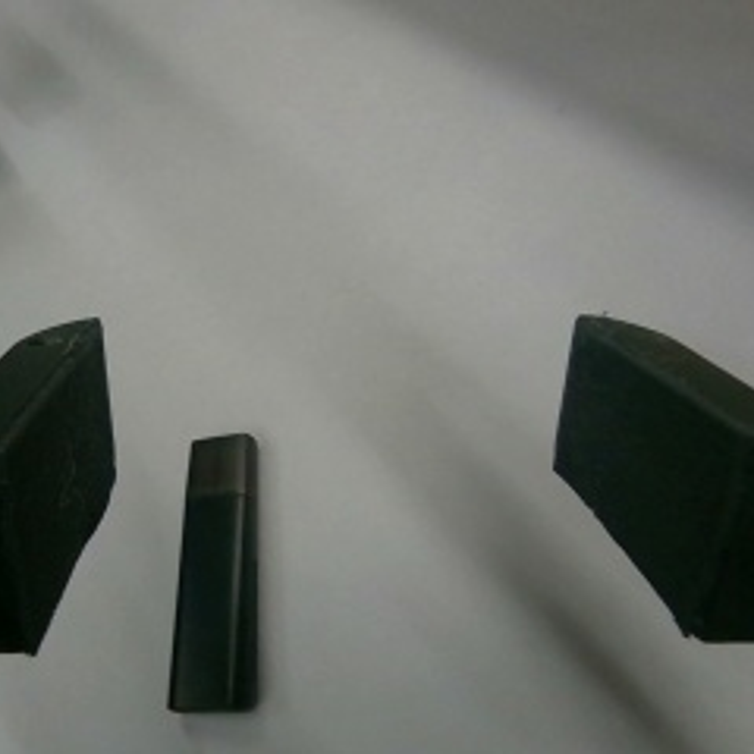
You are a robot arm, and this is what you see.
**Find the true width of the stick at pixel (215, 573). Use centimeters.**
1.7 cm

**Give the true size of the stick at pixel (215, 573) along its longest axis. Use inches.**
2.3 in

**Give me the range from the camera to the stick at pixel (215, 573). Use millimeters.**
147 mm

